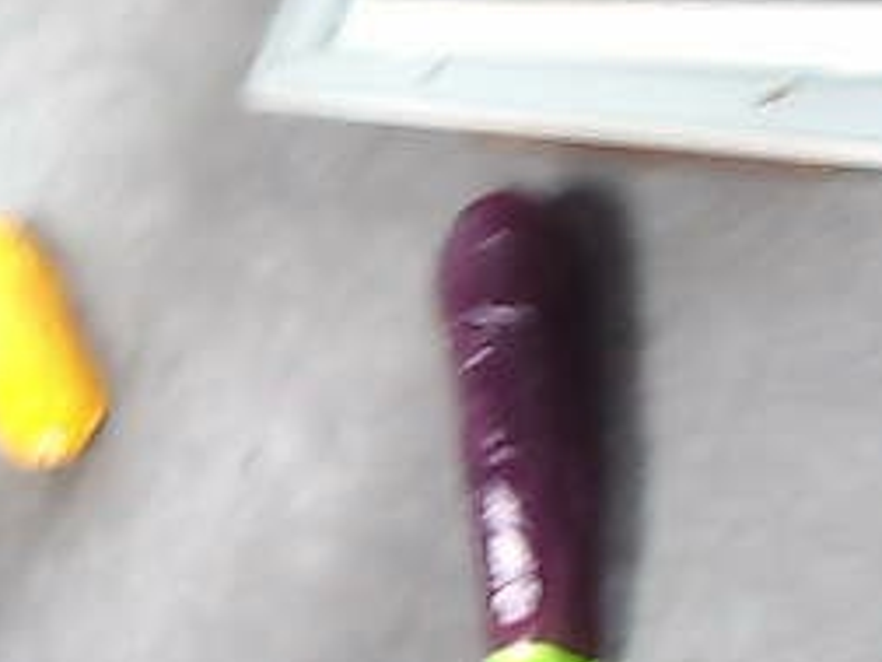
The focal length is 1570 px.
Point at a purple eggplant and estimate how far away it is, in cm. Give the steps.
Position in the image: (516, 306)
Edge pixels: (468, 478), (600, 462)
Apparent size = √((600 - 468)² + (478 - 462)²) = 133 px
Physical size ≈ 3.9 cm
Depth = focal length × physical size / apparent size = 1570 × 3.9 / 133 = 46.0 cm
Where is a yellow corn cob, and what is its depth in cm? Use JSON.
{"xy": [33, 373], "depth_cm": 60.7}
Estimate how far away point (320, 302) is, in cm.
56.0
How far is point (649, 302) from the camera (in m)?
0.471
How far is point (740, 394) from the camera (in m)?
0.442
